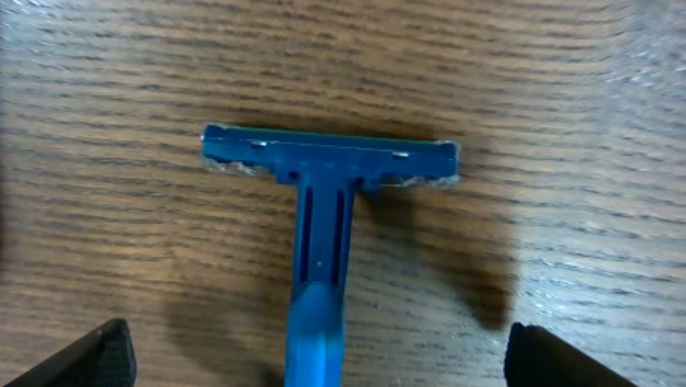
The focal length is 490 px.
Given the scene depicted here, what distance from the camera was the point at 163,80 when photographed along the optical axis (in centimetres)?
8.3

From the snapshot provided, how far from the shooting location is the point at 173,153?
89 millimetres

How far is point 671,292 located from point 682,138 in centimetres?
3.3

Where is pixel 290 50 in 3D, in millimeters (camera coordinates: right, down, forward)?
(-9, -24, 81)

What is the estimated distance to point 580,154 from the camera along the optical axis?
0.089 m

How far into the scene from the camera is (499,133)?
0.087m

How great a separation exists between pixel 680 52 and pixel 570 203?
0.102ft

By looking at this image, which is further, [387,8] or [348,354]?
[348,354]

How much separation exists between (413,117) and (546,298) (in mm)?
48

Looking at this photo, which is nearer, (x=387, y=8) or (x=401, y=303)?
(x=387, y=8)

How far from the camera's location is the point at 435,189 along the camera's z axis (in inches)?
3.61

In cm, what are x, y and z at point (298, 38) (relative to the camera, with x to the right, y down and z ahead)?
(-0.7, -2.6, 8.0)

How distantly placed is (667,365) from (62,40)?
0.137 m

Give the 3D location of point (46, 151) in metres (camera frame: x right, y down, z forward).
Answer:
(-0.055, -0.008, 0.089)

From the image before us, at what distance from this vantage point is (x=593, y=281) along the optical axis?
0.329 ft

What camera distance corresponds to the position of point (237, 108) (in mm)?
85

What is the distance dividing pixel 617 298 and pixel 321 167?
68 millimetres

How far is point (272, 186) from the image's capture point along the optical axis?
9.2 centimetres

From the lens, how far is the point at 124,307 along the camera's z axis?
0.341ft

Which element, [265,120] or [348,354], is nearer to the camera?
[265,120]
